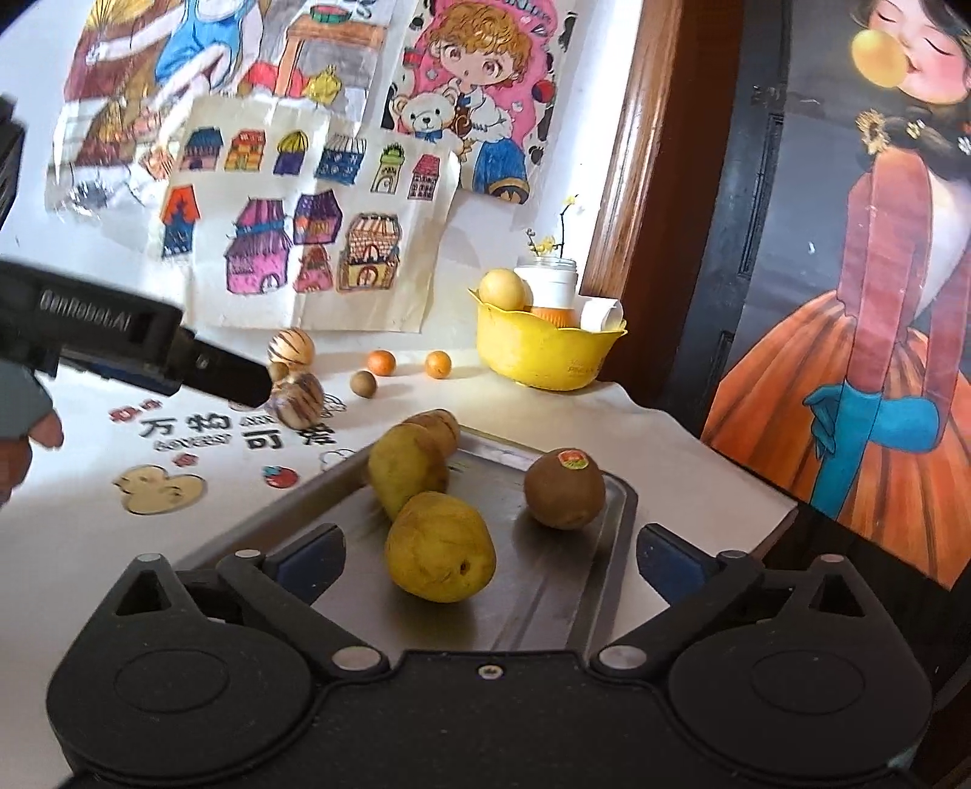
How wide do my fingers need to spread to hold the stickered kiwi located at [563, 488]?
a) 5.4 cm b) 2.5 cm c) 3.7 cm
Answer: a
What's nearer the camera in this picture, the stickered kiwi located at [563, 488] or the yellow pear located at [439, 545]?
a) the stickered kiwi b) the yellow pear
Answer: b
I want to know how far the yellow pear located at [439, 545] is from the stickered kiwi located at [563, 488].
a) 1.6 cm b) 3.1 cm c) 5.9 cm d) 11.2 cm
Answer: d
